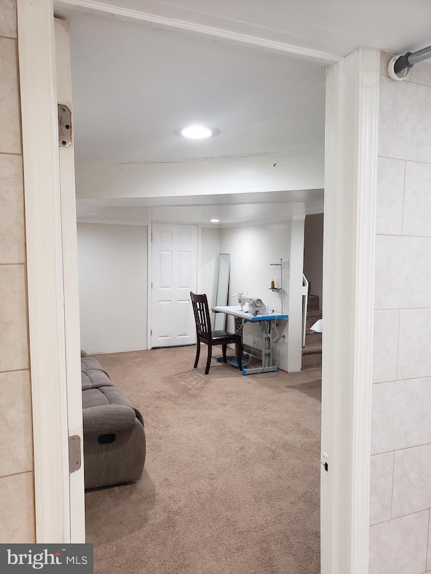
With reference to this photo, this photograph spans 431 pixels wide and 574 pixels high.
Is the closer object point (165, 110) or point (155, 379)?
point (165, 110)

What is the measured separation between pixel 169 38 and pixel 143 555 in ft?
7.62

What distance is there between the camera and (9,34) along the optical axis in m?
0.83

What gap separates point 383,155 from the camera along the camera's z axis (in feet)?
3.99

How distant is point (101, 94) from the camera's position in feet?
4.96

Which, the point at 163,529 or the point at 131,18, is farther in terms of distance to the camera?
the point at 163,529

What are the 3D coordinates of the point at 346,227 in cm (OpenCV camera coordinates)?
(41, -18, 122)

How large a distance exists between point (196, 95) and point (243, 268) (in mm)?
5060

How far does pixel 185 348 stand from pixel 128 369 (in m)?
1.49

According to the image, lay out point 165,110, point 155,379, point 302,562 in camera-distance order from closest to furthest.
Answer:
point 165,110
point 302,562
point 155,379

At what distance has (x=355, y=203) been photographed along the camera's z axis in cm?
119

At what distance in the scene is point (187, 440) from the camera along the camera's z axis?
3371mm

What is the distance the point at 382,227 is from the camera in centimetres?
123

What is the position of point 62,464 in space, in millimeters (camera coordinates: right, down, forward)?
(-353, 409, 905)

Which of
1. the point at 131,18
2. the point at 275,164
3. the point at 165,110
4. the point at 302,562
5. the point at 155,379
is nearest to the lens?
the point at 131,18

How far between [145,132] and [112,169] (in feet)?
2.77

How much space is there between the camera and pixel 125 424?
255cm

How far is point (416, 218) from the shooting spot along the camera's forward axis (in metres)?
1.28

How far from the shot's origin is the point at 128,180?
9.05ft

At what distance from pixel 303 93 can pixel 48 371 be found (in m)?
1.33

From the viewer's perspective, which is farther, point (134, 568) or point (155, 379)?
point (155, 379)

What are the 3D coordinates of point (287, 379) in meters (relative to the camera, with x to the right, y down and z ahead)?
(0.93, 1.19, 5.07)

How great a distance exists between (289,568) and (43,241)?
6.59 ft
